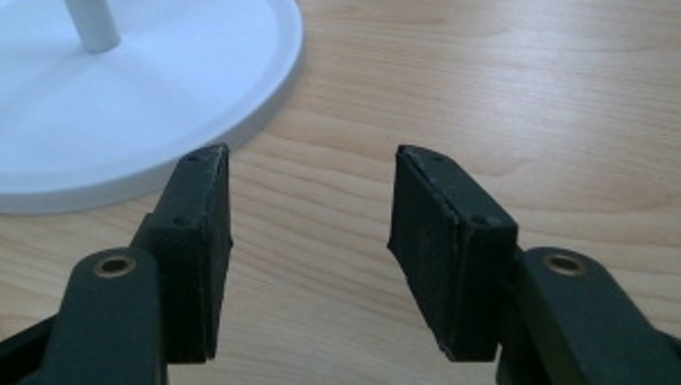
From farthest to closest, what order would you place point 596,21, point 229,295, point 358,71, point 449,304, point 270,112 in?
point 596,21 → point 358,71 → point 270,112 → point 229,295 → point 449,304

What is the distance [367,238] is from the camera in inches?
6.79

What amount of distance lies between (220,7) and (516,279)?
0.23 metres

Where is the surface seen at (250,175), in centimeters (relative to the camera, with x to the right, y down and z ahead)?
(-3.6, -0.7, 19.2)

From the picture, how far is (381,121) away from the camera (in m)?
0.21

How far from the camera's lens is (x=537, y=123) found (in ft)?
0.70

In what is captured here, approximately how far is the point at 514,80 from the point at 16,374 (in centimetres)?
22.3

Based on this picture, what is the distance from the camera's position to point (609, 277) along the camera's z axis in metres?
0.07

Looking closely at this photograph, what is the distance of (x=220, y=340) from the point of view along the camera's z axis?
14.7 centimetres

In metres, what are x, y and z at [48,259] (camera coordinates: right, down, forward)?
(-0.103, 0.024, 0.163)

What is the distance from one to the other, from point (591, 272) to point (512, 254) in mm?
11

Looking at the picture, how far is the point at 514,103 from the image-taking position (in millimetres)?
222

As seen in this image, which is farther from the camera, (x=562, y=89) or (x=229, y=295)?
(x=562, y=89)

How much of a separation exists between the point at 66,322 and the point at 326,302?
105 millimetres

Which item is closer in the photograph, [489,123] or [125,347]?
[125,347]

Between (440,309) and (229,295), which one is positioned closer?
(440,309)

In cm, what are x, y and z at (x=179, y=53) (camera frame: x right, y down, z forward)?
(-7.8, -6.8, 23.0)

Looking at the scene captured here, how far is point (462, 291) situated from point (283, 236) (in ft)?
0.33

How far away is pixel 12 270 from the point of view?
0.16 meters

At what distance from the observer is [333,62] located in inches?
9.52

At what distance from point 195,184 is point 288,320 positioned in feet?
0.25

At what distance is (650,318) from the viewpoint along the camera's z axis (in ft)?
0.51

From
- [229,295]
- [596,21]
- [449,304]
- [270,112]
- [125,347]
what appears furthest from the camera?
[596,21]
